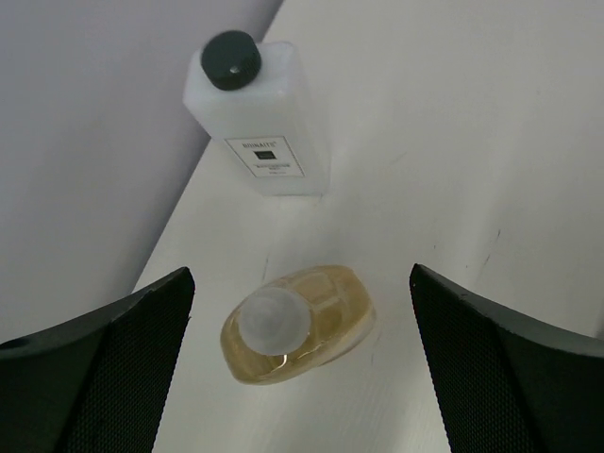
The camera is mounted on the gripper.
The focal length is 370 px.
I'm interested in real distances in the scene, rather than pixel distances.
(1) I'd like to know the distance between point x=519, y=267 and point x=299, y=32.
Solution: approximately 34.7 centimetres
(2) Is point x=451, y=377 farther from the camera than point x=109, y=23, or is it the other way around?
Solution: point x=109, y=23
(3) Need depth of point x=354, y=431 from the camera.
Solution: approximately 30.1 centimetres
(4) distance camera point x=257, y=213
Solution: approximately 37.4 centimetres
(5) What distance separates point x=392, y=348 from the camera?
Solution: approximately 31.2 centimetres
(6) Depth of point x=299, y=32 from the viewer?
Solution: approximately 43.2 centimetres
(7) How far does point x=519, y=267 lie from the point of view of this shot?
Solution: approximately 30.9 centimetres
